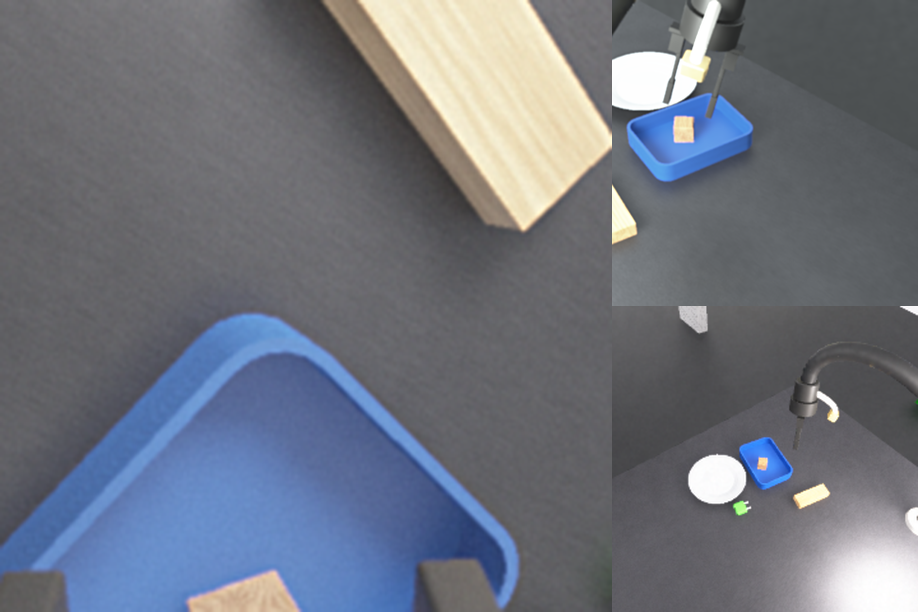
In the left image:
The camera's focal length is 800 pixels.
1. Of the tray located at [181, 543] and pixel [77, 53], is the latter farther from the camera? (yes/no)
no
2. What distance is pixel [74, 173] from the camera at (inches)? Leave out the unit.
8.7
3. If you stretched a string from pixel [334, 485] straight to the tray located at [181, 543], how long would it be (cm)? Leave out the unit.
5.3
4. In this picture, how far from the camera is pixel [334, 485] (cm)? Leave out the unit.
26.4
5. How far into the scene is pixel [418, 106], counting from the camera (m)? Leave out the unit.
0.240
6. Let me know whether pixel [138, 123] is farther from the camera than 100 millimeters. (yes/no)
yes
